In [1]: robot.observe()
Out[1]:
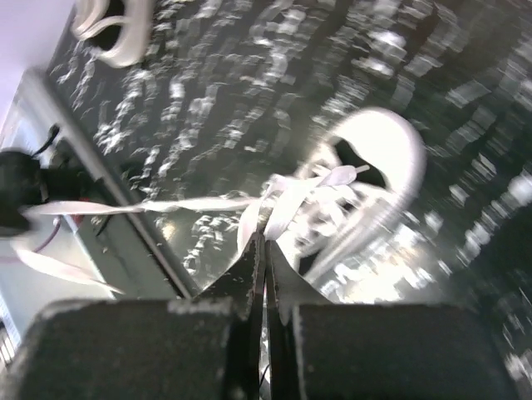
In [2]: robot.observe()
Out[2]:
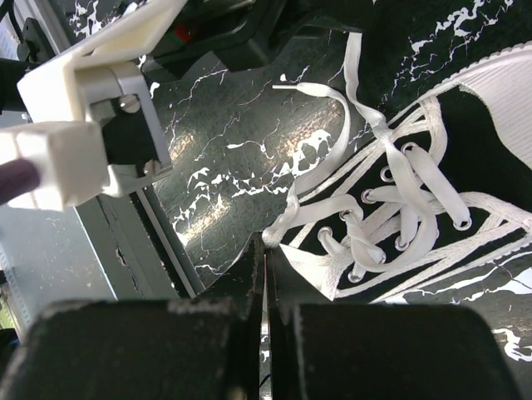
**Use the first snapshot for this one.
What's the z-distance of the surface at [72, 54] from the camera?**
60.1 centimeters.

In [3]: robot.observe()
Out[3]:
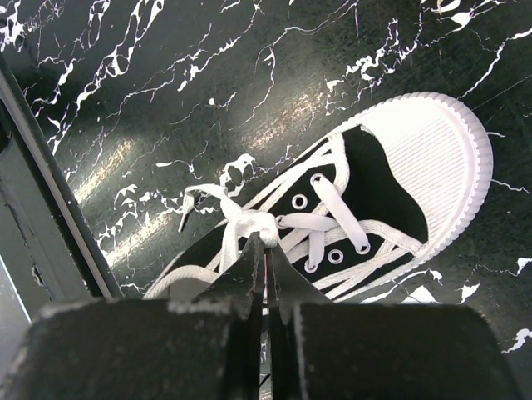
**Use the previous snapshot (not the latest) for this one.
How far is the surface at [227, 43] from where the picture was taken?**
10.5 centimeters.

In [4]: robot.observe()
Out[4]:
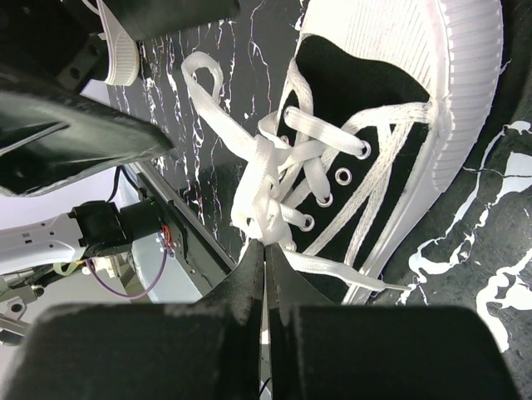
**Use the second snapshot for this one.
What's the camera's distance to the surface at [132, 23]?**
9.8 centimeters.

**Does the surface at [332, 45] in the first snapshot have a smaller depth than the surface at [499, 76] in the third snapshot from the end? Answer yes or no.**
No.

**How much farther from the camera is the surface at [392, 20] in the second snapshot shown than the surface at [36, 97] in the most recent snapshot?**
9.8 centimeters.

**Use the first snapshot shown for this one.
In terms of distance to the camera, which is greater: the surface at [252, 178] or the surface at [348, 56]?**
The surface at [252, 178].

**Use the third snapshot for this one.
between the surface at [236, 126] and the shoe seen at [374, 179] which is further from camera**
The surface at [236, 126].

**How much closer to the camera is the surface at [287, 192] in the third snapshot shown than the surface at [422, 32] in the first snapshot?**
12.9 centimeters.

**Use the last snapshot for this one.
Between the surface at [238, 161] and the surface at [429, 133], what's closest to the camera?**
The surface at [429, 133].

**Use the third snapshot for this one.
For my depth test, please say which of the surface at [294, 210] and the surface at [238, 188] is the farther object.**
The surface at [238, 188].

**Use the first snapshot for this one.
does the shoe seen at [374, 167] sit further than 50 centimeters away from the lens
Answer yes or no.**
No.

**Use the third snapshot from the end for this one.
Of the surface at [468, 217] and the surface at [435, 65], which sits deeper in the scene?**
The surface at [435, 65].

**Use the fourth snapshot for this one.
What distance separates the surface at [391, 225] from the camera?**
15.9 centimeters.

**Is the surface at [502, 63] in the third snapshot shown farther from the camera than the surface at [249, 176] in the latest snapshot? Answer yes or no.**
Yes.

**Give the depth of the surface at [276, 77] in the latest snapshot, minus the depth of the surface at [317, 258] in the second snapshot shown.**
7.8 centimeters.

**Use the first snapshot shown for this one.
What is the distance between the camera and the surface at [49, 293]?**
65.9 centimeters.

